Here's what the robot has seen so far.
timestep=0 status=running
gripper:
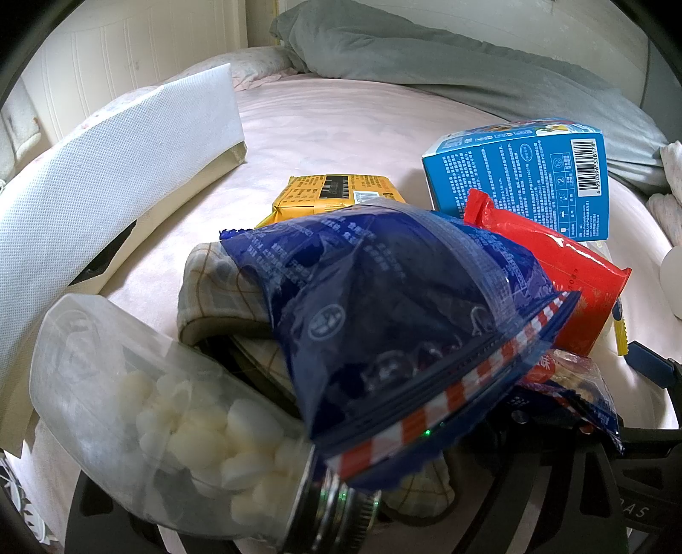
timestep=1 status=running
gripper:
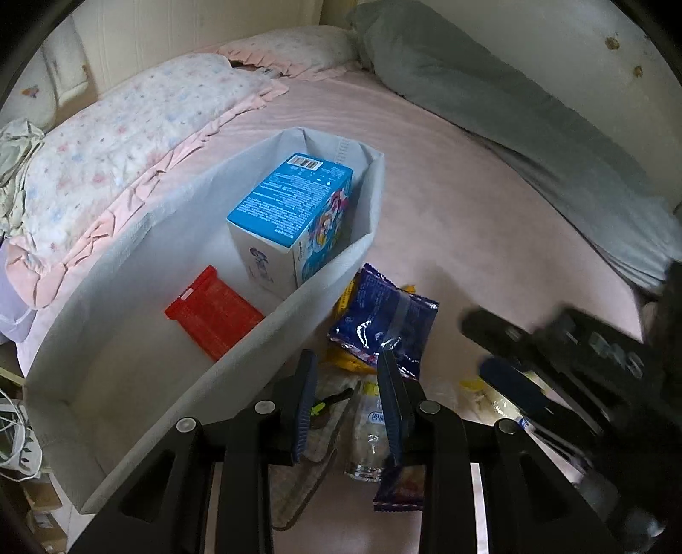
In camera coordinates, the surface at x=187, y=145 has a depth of 13.0 in.
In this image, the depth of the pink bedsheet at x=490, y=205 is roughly 15.0 in.
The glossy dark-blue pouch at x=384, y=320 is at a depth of 8.5 in.
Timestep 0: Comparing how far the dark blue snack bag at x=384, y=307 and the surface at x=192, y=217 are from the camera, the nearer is the dark blue snack bag at x=384, y=307.
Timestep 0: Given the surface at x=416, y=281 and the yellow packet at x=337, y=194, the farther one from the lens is the yellow packet at x=337, y=194.
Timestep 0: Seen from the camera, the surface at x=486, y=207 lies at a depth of 3.6 in.
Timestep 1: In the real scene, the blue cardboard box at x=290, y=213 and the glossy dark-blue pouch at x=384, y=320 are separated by 4.4 in, point to point.
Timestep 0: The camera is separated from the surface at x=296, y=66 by 26.7 in.
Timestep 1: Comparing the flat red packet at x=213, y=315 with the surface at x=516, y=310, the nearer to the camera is the flat red packet at x=213, y=315.
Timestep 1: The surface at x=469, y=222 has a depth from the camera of 13.6 in.
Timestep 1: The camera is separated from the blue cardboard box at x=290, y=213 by 7.3 in.
